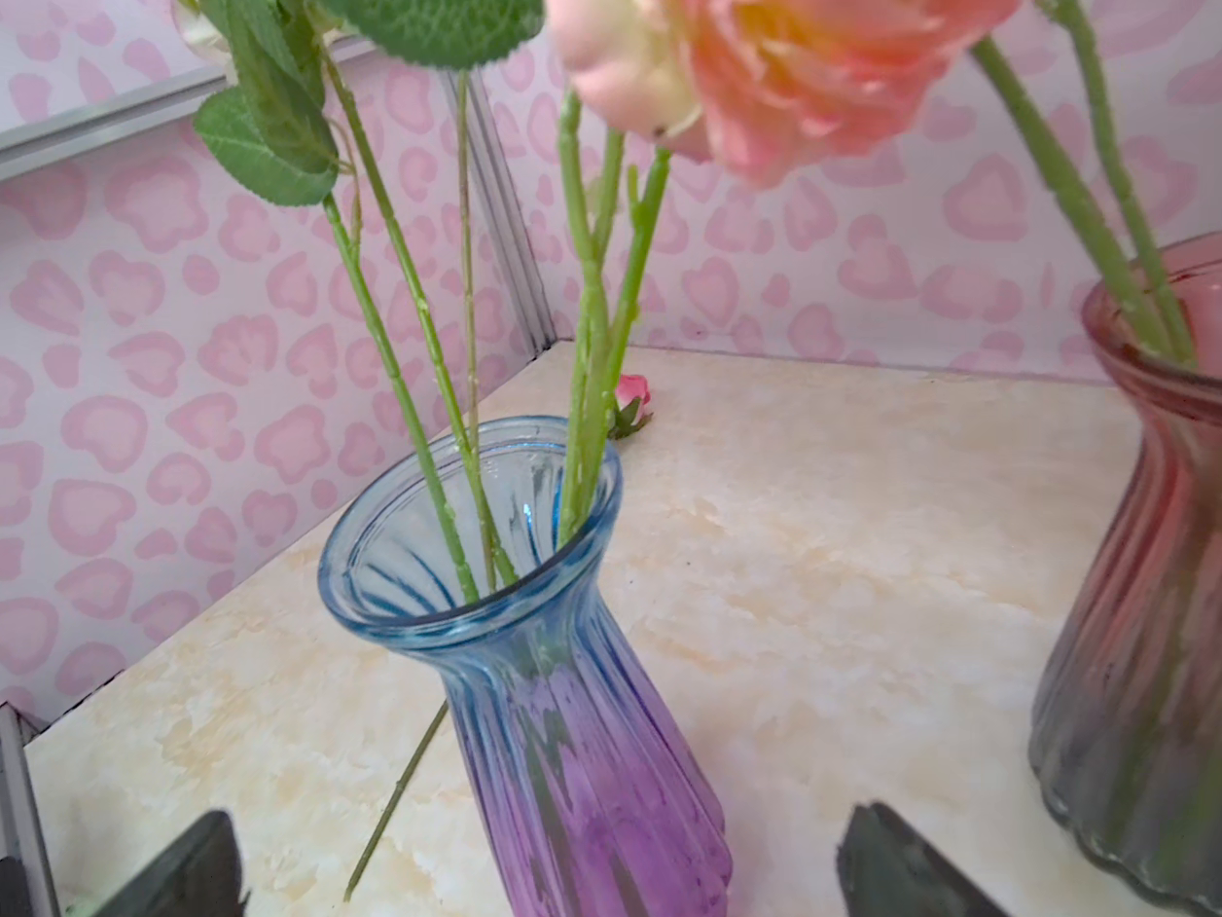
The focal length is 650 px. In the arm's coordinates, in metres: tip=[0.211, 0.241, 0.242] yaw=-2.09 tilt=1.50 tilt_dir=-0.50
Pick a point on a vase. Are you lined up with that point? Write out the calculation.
Vase: at (599, 807)
Where the gripper would land if lowered straight down: below the image
Gap right in the image ≈ -0.020 m
Gap up in the image ≈ 0.087 m
Image right, in the arm's axes = (cos(yaw), sin(yaw)) = (cos(-2.09), sin(-2.09)) = (-0.496, -0.868)
Image up, in the arm's axes = (-sin(yaw), cos(yaw)) = (0.868, -0.496)
Move = gap right · image right + gap up · image up = -0.020 · (-0.496, -0.868) + 0.087 · (0.868, -0.496) = (0.085, -0.026) m
Target = tip + move = (0.211, 0.241) + (0.085, -0.026) = (0.296, 0.215) m
Distance to move = √(0.085² + (-0.026)²) = 0.089 m
Lined up (within 0.02 m)? 0.089 ≥ 0.02, so no
